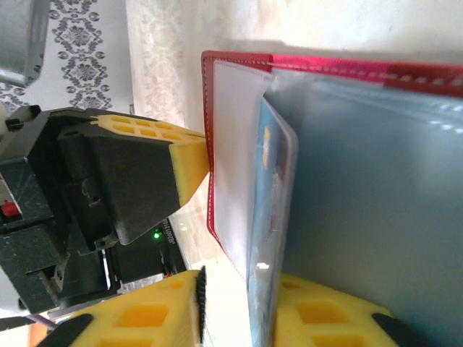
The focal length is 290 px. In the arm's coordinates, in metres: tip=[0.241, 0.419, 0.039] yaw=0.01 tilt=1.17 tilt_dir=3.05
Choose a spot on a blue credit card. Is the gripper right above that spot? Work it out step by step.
Blue credit card: pixel (265, 296)
Going straight down, the gripper lands at: (296, 264)
Offset right in the picture: about 0.014 m (measured parallel to the ground, though from here the point appears left of the landing spot)
Offset up in the picture: about 0.005 m (measured parallel to the ground, though from here the point appears below the landing spot)
Picture right, in the arm's axes = (cos(yaw), sin(yaw)) = (cos(0.01), sin(0.01)) = (1.000, 0.010)
Picture up, in the arm's axes = (-sin(yaw), cos(yaw)) = (-0.010, 1.000)
Move = offset right * picture right + offset up * picture up = 0.014 * (1.000, 0.010) + 0.005 * (-0.010, 1.000) = (0.014, 0.005) m
Target = tip + move = (0.241, 0.419) + (0.014, 0.005) = (0.255, 0.424) m
Length of the move = sqrt(0.014^2 + 0.005^2) = 0.015 m
Lined up (within 0.02 m)? 0.015 < 0.02, so yes
